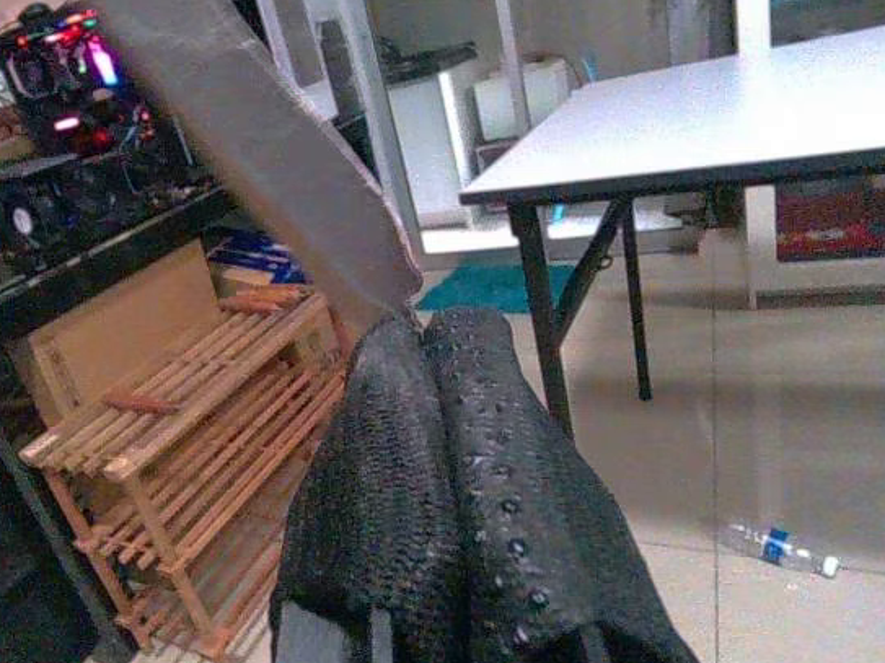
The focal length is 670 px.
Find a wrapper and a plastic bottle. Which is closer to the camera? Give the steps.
Wrapper: pixel (233, 96), depth: about 10.0 cm
Plastic bottle: pixel (784, 546), depth: about 103.6 cm
Depths: 10.0 < 103.6
Answer: wrapper
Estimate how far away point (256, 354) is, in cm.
110.8
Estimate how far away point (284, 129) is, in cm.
10.2
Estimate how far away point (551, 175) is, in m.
0.786
